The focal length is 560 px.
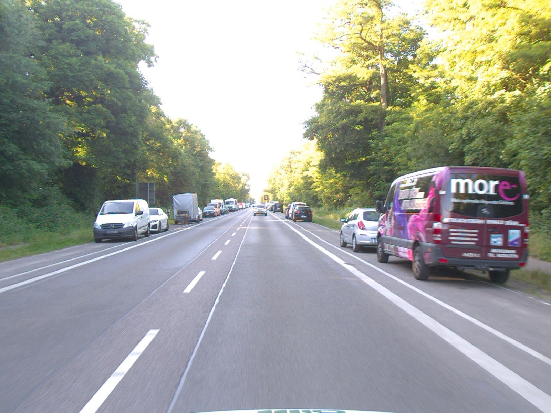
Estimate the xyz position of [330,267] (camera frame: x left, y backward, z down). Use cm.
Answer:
(-136, -1385, 145)

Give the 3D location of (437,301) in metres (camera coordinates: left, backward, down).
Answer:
(-2.68, -9.19, 1.49)

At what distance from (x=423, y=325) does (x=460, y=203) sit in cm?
442

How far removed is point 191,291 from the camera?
9813mm

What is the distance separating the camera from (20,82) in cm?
2892

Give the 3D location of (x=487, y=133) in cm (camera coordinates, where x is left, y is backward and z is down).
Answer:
(-916, -2409, -301)

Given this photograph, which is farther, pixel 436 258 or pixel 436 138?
pixel 436 138

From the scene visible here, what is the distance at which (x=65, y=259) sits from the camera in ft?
55.3

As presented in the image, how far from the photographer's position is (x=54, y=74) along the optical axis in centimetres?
3743

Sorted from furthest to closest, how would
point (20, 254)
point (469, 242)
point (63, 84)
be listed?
1. point (63, 84)
2. point (20, 254)
3. point (469, 242)

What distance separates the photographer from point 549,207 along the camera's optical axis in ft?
64.1

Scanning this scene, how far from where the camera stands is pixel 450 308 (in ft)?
28.1

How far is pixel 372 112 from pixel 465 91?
15922 mm

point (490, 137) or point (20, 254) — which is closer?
point (20, 254)

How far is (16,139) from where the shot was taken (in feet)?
101

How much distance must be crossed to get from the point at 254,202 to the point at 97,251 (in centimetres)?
5546

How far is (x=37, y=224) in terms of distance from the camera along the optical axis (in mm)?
31770

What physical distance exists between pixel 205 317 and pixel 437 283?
5837 mm

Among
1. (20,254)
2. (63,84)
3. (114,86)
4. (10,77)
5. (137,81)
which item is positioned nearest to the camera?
(20,254)

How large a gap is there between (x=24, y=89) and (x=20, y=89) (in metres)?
0.79

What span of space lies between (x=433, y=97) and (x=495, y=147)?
19936 millimetres

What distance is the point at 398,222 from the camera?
14.0 meters
